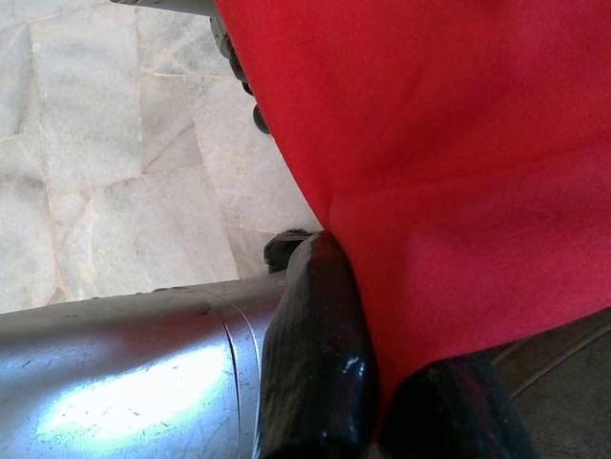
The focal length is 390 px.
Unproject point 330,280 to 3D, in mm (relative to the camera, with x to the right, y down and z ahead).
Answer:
(4, 9, 62)

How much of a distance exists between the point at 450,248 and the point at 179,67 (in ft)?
2.810

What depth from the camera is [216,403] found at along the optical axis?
0.142 metres

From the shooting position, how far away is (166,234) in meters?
0.784

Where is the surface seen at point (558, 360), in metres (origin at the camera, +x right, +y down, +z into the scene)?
(0.193, 0.103, 0.285)

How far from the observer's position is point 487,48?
71mm

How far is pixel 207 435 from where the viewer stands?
134 millimetres

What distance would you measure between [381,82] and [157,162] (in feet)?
2.592

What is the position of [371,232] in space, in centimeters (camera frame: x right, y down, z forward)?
(1.1, 0.1, 6.3)

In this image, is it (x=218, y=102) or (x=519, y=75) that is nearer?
(x=519, y=75)

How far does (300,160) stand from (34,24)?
1086 mm

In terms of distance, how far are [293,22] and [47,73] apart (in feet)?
3.305

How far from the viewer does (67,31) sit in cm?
85.5

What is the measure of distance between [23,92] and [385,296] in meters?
1.094

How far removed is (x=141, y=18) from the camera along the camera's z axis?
816mm

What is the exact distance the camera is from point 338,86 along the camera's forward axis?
0.089 metres

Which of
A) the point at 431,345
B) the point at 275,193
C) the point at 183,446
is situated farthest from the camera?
the point at 275,193

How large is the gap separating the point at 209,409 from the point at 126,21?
92.0cm

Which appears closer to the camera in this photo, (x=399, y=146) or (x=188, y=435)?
(x=399, y=146)

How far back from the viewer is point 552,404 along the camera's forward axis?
27.5cm

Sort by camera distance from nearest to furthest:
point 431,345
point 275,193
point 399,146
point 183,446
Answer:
point 431,345 → point 399,146 → point 183,446 → point 275,193

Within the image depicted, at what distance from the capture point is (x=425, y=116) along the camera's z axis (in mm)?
76

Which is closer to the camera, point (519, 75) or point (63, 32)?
point (519, 75)
